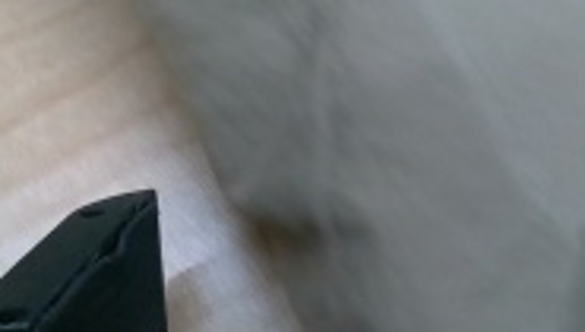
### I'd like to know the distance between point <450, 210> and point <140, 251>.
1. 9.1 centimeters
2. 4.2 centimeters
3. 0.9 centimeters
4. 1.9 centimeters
2

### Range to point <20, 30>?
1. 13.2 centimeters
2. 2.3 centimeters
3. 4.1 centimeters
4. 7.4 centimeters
1

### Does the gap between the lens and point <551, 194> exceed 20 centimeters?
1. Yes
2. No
2

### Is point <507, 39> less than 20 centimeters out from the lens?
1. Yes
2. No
1

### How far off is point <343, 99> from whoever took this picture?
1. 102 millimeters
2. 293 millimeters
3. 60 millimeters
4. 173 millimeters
1

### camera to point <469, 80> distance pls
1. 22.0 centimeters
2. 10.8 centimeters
2

